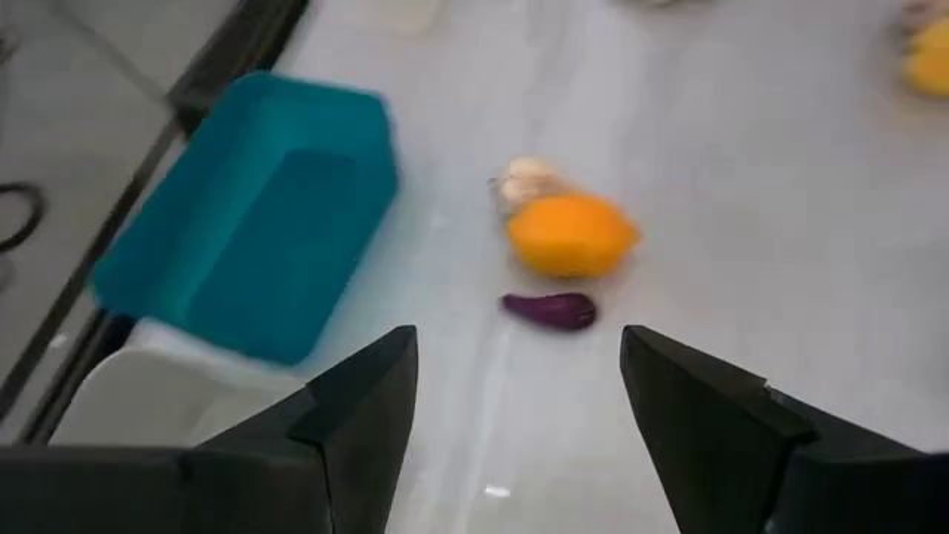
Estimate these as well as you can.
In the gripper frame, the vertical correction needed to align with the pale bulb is 0.5 centimeters up.
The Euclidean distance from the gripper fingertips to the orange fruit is 17.4 centimeters.
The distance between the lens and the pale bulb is 30.3 centimeters.
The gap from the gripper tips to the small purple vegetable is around 18.0 centimeters.
